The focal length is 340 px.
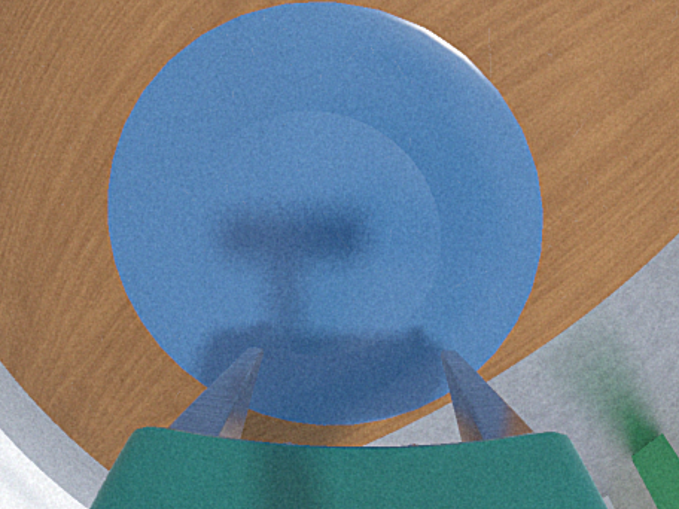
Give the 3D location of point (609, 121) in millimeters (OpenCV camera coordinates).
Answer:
(159, -82, 147)

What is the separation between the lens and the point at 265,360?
22.0cm

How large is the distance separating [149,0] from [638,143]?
0.317m

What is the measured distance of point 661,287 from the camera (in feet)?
2.778

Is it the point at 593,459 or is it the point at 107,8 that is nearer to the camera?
the point at 107,8

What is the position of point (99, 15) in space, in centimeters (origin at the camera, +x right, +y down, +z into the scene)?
(-16.4, -16.3, 15.0)

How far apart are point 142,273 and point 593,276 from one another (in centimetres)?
29.9

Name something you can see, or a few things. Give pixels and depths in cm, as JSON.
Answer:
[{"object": "plate", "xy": [325, 210], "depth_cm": 18.2}]

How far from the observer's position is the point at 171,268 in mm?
200

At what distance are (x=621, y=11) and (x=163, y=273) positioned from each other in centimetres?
33.8

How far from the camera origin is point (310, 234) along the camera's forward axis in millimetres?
188

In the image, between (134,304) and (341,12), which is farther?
(134,304)

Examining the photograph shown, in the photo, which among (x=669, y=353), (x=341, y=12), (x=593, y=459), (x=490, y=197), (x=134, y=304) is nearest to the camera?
(x=341, y=12)

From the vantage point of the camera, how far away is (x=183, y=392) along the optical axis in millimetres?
254

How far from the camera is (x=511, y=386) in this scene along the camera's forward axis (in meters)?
1.044

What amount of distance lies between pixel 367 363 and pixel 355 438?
8.9cm

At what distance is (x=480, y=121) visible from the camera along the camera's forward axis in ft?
0.482

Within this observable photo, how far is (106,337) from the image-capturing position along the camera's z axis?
0.243 m
